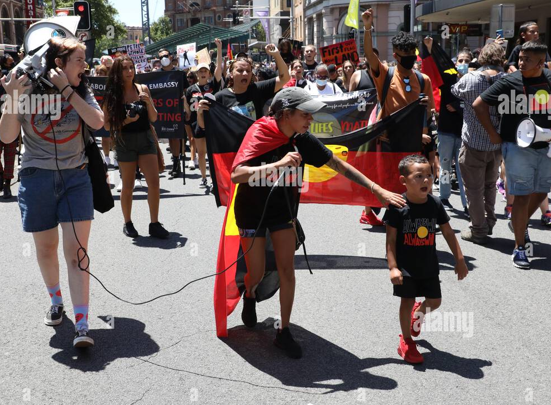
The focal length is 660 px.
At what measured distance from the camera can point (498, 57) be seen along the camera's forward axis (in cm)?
711

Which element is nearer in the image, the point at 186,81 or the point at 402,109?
the point at 402,109

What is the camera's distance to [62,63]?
14.3ft

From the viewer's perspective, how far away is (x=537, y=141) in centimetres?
630

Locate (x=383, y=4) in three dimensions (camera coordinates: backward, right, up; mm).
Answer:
(-46676, 7602, 14003)

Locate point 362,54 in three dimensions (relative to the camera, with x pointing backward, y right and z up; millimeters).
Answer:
(-34680, 4536, 7770)

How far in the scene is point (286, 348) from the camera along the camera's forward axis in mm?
4428

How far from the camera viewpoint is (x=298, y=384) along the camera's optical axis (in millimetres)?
3998

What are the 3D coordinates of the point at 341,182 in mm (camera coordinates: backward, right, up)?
(-6837, 681, 211)

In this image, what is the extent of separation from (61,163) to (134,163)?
3.25 metres

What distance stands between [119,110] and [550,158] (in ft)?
15.1

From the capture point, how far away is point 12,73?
4.22 metres

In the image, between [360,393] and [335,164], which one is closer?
[360,393]

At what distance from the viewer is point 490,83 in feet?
23.0

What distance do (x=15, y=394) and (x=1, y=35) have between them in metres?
74.3

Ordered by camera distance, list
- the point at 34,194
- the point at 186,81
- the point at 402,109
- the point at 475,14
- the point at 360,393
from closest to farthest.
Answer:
the point at 360,393, the point at 34,194, the point at 402,109, the point at 186,81, the point at 475,14

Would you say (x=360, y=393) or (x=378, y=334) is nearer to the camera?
(x=360, y=393)

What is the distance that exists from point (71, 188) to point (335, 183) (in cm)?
302

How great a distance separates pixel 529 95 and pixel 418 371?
3416 millimetres

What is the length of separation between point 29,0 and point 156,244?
244 ft

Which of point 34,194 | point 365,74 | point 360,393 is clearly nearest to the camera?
point 360,393

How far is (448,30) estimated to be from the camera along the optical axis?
74.2ft

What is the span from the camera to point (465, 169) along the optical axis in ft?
24.0
